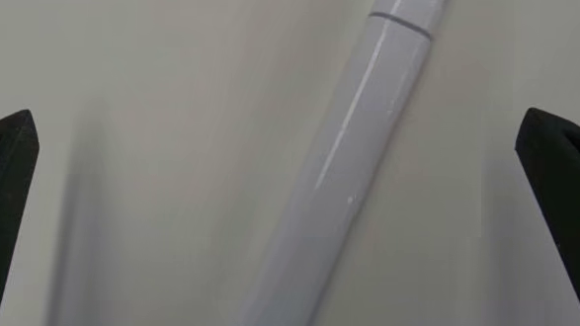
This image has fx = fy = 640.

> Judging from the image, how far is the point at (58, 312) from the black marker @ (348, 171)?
approx 7.9 centimeters
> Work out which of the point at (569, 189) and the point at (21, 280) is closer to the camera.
The closer one is the point at (569, 189).
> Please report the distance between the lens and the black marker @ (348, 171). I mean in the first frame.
Estimated at 14.8 centimeters.
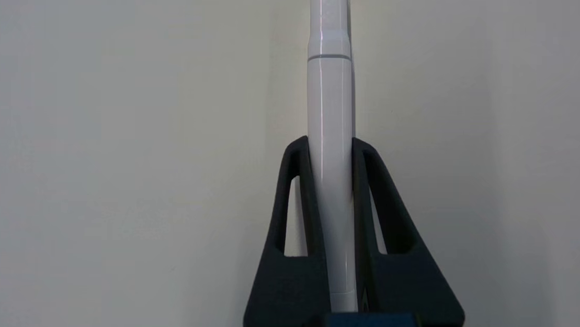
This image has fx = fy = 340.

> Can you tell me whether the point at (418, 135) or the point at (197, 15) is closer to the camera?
The point at (418, 135), it seems.
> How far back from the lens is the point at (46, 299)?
I'd say 16.0 centimeters.
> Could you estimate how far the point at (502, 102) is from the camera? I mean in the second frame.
Estimated at 12.3 centimeters.
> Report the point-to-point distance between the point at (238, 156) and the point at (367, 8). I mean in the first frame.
Close to 4.9 centimeters.
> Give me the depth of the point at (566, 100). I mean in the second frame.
Looks like 11.7 centimeters.
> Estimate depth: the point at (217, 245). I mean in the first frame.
15.7 centimeters, roughly.
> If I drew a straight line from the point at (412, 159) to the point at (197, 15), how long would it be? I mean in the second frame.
My estimate is 11.5 centimeters.
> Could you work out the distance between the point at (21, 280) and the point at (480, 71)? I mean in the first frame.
Somewhere around 12.6 centimeters.
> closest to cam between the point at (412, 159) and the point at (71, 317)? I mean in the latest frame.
The closer one is the point at (412, 159).
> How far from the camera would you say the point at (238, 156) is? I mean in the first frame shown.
That's 15.9 centimeters.
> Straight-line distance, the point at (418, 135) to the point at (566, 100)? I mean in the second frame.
roughly 5.4 centimeters
